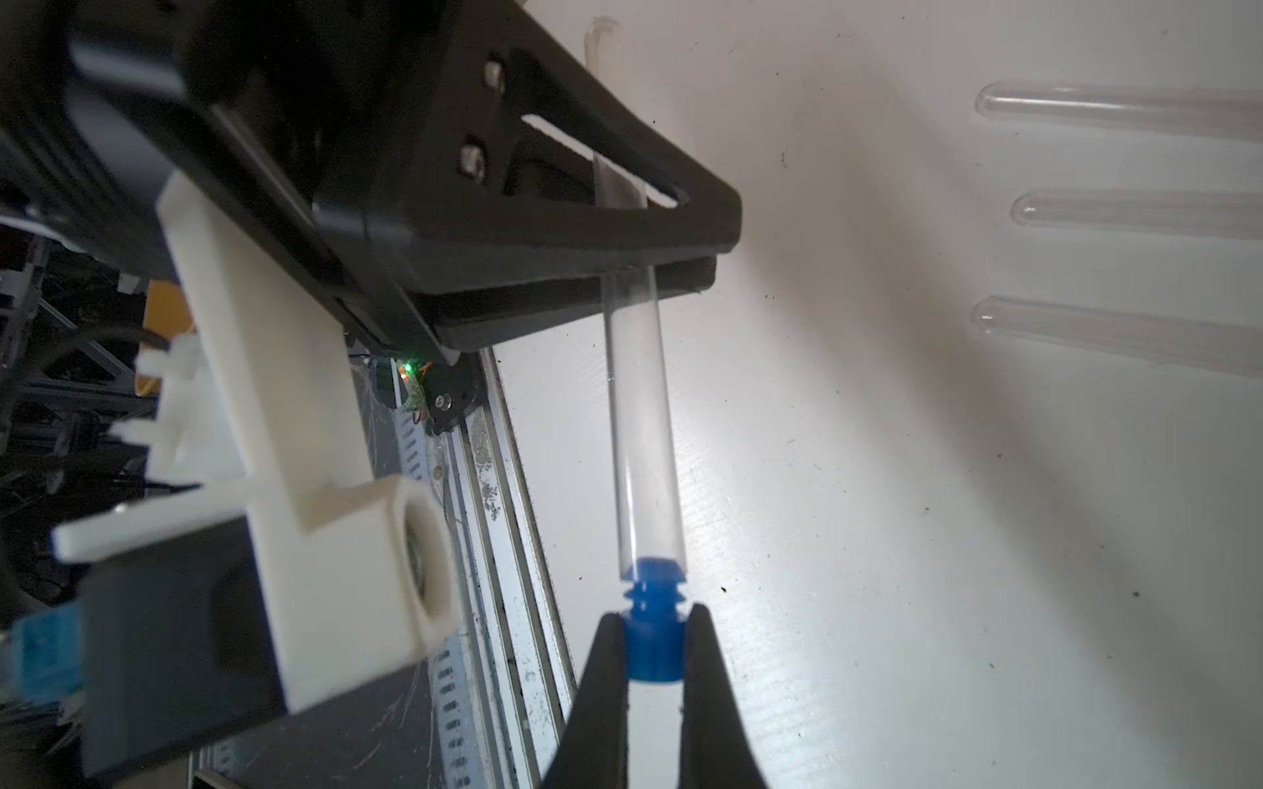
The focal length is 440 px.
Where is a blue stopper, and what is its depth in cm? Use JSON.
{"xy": [651, 620], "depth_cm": 8.8}
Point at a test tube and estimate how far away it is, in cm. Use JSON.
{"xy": [633, 313], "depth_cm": 10.9}
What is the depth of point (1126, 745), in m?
0.16
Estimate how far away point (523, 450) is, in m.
0.32
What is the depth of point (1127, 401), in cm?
17.1
